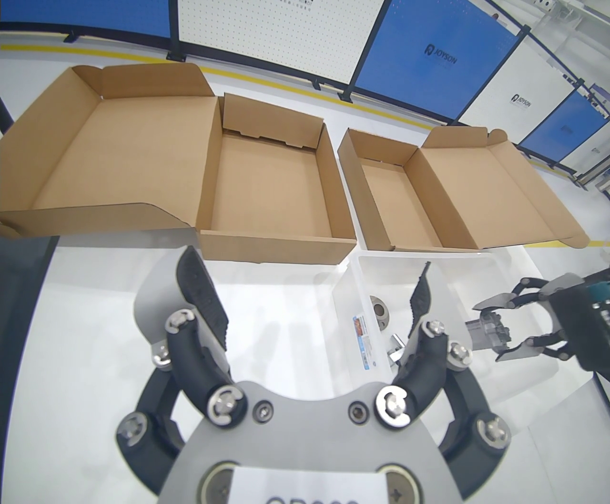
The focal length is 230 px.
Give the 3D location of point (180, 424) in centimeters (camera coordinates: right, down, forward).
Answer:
(-12.8, 17.8, 22.6)

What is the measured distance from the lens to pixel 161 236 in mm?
321

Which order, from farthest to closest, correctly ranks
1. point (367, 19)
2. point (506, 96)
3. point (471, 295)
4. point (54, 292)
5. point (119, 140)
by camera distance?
1. point (506, 96)
2. point (367, 19)
3. point (471, 295)
4. point (119, 140)
5. point (54, 292)

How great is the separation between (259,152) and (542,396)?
0.71m

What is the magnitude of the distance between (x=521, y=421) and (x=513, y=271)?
1.121ft

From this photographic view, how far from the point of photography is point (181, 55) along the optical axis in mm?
1469

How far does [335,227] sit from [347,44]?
1984 millimetres

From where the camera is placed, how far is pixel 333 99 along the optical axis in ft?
6.17

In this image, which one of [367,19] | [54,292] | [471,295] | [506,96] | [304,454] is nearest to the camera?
[304,454]

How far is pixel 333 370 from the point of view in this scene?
298mm

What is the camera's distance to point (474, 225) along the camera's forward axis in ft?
1.47

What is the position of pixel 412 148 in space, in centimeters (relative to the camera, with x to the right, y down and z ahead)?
(27.6, -26.4, 56.5)

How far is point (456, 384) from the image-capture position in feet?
0.25

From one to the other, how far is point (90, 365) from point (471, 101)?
3.24 metres

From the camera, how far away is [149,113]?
0.37 m

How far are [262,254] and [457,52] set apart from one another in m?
2.64

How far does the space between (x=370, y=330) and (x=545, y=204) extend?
1.837 feet

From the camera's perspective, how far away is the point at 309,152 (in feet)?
1.69

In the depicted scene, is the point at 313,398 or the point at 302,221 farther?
the point at 302,221

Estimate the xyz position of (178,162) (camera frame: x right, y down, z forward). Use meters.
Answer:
(-0.179, -0.131, 0.321)

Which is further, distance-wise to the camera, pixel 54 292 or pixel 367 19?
pixel 367 19

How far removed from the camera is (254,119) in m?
0.45

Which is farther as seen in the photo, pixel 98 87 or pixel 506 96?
pixel 506 96
